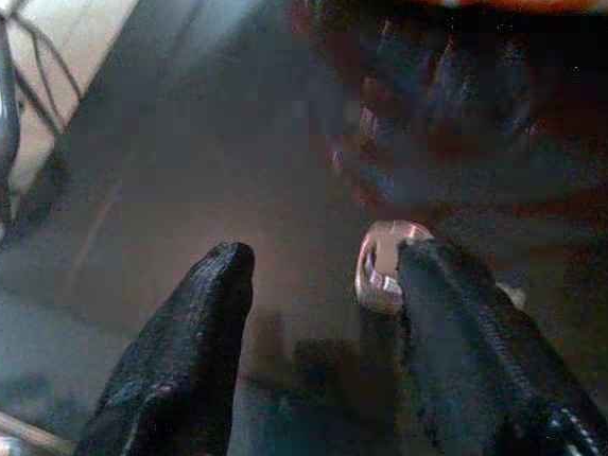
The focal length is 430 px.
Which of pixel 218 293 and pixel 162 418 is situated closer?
pixel 162 418

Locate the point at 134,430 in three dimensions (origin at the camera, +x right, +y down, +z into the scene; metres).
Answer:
(-0.022, 0.026, 0.056)

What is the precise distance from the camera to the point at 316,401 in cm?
13.3

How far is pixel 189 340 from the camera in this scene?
6.6 cm

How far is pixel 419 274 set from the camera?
0.088 m

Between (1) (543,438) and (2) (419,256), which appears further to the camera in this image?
(2) (419,256)

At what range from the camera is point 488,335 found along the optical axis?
0.223 ft

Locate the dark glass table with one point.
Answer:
(166,176)

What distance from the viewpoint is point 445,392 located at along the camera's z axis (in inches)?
2.92

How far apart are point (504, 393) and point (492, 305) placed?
0.049 feet

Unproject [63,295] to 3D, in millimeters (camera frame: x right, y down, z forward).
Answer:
(-95, 27, 167)

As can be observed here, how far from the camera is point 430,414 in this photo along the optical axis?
0.082 meters

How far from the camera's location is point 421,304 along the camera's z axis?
87 mm

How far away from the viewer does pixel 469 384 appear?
0.224 feet

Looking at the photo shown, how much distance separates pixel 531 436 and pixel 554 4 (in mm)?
171

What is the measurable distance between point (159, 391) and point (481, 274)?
5.9 centimetres

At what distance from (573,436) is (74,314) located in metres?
0.163
